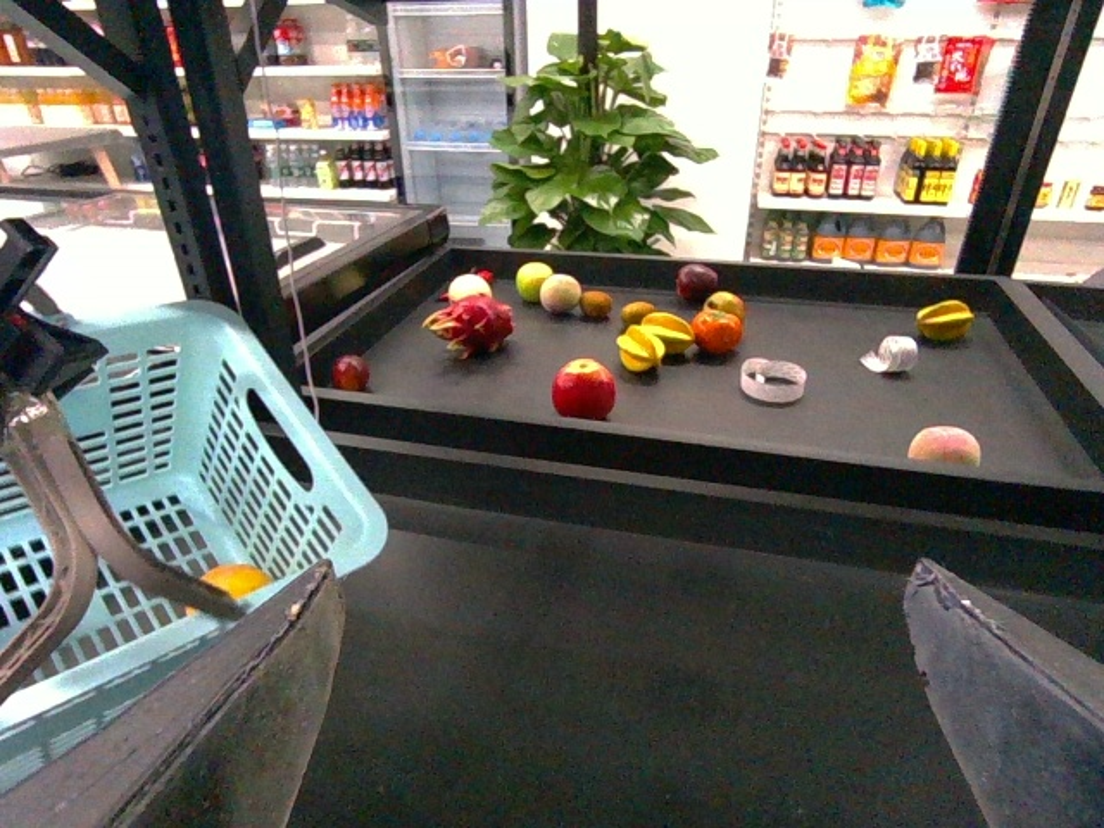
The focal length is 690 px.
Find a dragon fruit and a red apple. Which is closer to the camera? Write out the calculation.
Dragon fruit: at (476, 323), depth ≈ 115.5 cm
Red apple: at (583, 388), depth ≈ 97.4 cm
Depths: 97.4 < 115.5
Answer: red apple
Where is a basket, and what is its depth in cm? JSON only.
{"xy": [163, 421], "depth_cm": 58.3}
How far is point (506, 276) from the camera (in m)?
1.50
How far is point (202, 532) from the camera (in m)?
0.62
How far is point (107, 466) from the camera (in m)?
0.58
